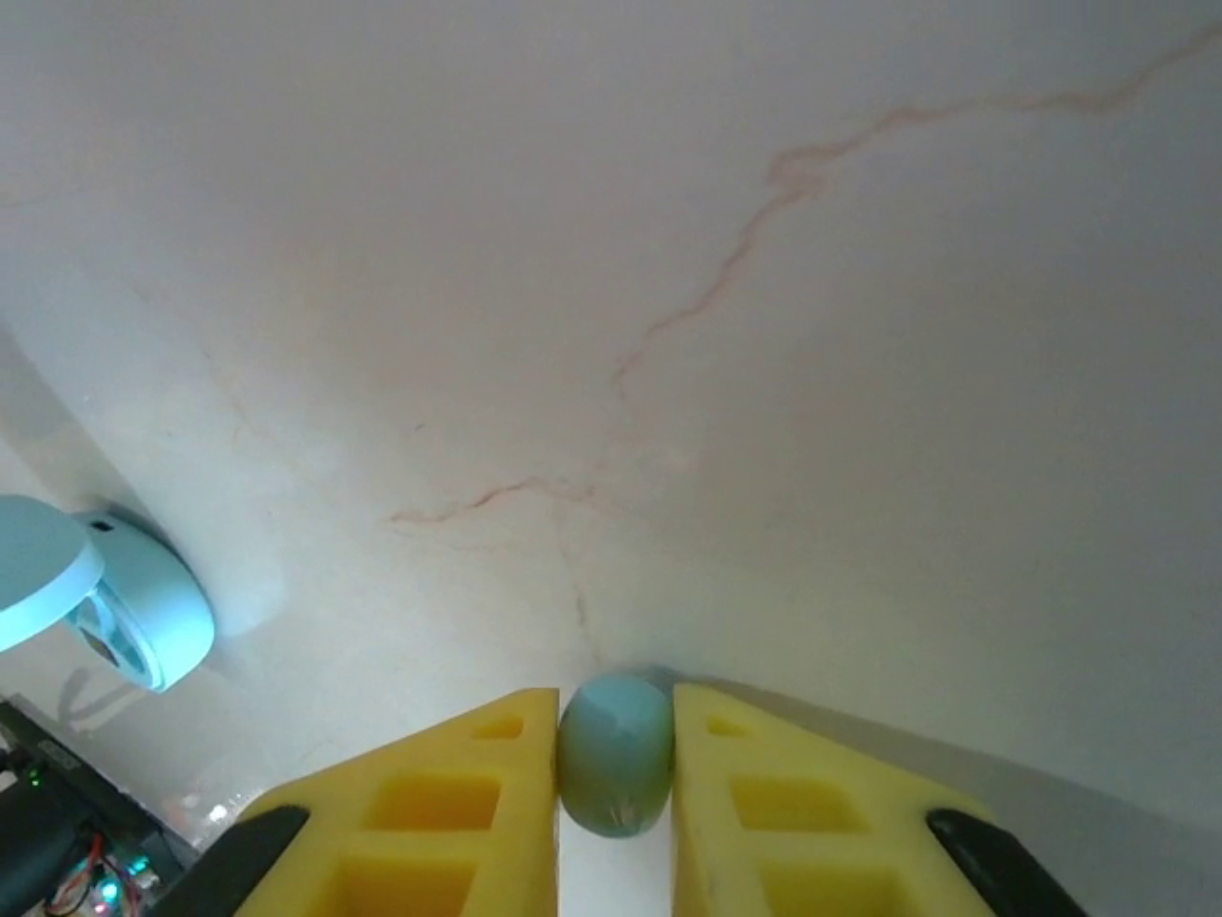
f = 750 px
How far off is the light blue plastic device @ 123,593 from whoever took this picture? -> Somewhere near 16.6 cm.
